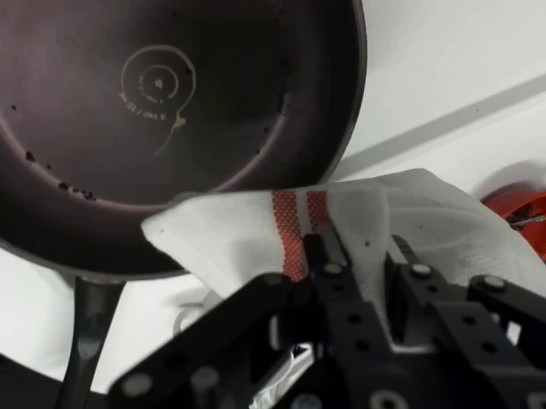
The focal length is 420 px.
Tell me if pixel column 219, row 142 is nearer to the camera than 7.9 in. No.
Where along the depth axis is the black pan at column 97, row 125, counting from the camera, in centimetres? 32.6 cm.
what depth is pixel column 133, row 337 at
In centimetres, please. 47.1 cm.
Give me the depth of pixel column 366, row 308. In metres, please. 0.102 m.
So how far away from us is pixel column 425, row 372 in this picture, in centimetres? 8.9 cm.
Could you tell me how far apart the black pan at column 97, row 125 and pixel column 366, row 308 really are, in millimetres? 289 mm.
